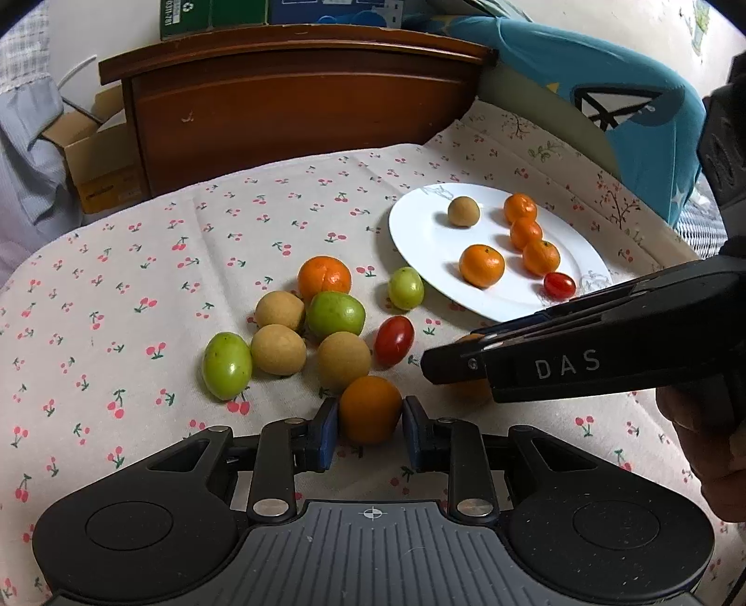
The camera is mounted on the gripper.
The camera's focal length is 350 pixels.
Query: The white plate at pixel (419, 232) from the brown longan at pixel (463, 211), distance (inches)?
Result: 1.9 inches
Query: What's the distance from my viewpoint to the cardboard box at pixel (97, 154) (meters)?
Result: 0.349 meters
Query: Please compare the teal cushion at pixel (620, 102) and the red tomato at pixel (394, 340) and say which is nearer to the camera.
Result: the red tomato
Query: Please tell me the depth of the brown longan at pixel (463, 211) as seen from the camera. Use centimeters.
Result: 28.5 centimeters
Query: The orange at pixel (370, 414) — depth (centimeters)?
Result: 14.0 centimeters
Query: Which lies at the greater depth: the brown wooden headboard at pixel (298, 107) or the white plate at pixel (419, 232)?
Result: the brown wooden headboard
